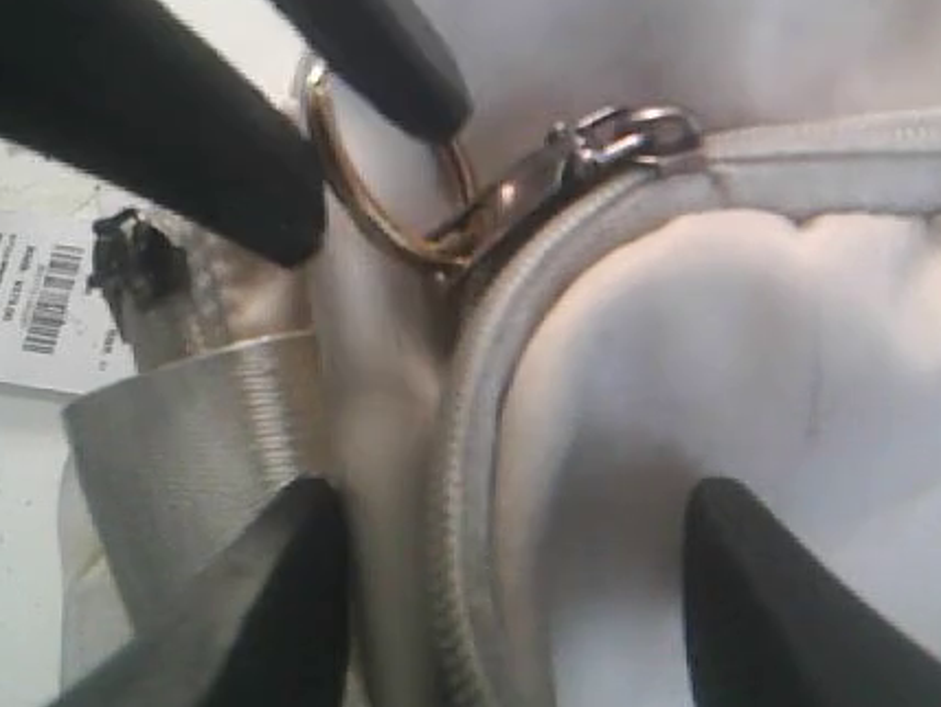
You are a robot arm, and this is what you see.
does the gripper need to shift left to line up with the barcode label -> Yes.
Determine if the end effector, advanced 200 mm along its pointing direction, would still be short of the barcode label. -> No.
